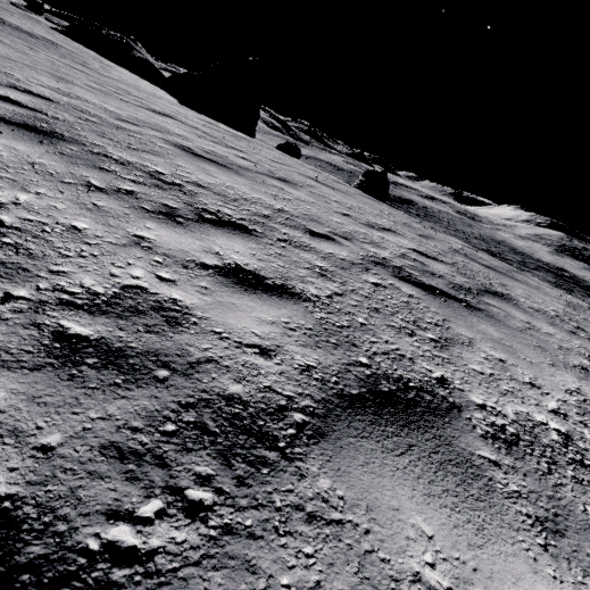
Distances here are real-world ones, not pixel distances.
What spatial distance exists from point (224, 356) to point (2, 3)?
42.9 metres

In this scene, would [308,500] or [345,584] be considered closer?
[345,584]

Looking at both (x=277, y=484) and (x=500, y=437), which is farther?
(x=500, y=437)

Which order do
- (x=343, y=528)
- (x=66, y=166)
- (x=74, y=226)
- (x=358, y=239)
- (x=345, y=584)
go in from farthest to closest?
1. (x=358, y=239)
2. (x=66, y=166)
3. (x=74, y=226)
4. (x=343, y=528)
5. (x=345, y=584)

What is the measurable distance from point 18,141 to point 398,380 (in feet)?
11.7

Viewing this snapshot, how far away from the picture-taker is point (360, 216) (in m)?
6.73

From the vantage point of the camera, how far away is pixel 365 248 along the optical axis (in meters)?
4.52

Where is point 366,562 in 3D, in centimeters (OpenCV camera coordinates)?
(20, 76, 103)

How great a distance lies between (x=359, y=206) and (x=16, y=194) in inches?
264

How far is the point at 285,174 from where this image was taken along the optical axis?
785cm

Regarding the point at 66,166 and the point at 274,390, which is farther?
the point at 66,166

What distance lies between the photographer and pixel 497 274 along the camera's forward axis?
6.96m

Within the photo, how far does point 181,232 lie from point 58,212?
77cm

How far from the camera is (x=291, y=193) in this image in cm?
598

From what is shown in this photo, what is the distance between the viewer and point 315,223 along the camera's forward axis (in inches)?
184

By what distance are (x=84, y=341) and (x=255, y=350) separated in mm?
717

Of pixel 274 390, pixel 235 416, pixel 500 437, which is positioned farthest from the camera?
pixel 500 437

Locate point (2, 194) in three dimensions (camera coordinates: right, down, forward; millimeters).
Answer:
(-1723, -590, 2081)

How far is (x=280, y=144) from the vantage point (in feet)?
58.9

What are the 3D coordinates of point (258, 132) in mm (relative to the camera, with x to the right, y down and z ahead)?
(-7670, -33904, 76099)

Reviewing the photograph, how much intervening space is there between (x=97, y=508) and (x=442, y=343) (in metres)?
2.44

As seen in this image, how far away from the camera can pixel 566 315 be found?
5.90 metres

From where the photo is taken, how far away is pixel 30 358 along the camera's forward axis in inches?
45.9
